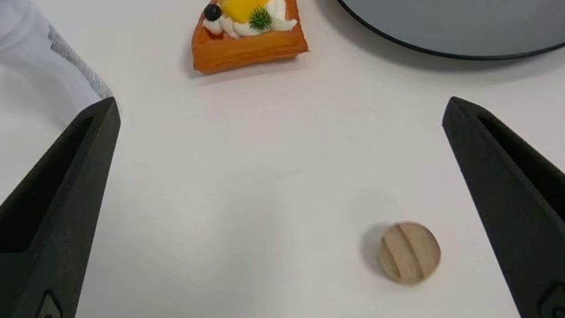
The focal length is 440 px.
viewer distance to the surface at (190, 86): 34 centimeters.
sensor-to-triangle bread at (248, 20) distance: 30 centimeters.
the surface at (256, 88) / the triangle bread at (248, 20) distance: 5 centimeters.
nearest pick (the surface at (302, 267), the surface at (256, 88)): The surface at (302, 267).
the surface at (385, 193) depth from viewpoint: 29 centimeters.
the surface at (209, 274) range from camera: 28 centimeters.
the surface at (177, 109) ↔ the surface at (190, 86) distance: 2 centimeters.
